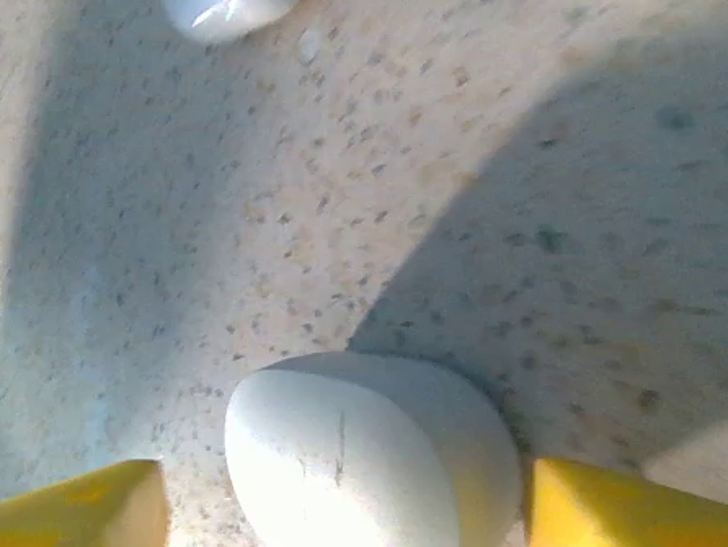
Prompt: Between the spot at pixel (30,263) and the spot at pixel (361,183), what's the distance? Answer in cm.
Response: 19.4

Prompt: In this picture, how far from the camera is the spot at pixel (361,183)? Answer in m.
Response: 0.136

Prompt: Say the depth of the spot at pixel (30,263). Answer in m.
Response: 0.268

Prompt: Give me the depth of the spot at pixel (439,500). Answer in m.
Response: 0.097

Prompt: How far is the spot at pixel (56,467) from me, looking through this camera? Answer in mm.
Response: 264

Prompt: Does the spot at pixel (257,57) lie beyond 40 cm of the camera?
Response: No.

